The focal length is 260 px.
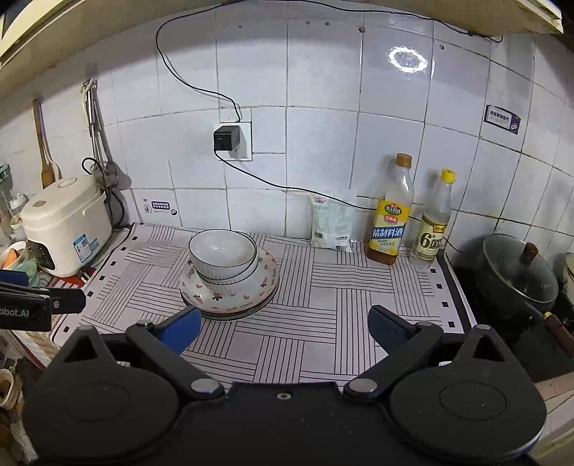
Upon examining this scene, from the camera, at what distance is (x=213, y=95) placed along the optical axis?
48.9 centimetres

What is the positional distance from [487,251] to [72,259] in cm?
100.2

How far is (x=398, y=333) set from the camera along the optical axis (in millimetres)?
98

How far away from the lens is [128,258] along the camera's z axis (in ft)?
1.887

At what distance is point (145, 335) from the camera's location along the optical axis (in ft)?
0.256

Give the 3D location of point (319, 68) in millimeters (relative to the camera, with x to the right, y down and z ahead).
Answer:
(66, -347, 435)

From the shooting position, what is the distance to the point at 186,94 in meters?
0.491

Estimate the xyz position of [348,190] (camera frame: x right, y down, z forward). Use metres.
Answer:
(0.143, -0.126, 0.582)

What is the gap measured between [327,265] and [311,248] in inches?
2.73

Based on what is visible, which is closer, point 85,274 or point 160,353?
point 160,353

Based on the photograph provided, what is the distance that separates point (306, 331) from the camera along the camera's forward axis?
1.447 ft

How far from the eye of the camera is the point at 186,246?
629 mm

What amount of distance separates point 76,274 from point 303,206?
23.47 inches

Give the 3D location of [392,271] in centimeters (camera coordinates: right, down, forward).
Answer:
(24.8, 5.9, 58.2)

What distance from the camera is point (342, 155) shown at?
21.22 inches

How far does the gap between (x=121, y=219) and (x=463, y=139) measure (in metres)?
0.931

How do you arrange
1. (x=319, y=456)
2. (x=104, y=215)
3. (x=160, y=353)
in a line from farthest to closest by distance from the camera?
(x=104, y=215)
(x=160, y=353)
(x=319, y=456)

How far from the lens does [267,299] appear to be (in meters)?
0.462

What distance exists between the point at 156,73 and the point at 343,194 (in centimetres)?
52.0

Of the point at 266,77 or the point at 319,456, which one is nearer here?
the point at 319,456

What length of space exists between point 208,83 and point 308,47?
0.726ft

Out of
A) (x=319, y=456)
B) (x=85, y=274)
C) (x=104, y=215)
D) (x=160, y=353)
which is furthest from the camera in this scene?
(x=104, y=215)

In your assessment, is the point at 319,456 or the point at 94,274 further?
the point at 94,274
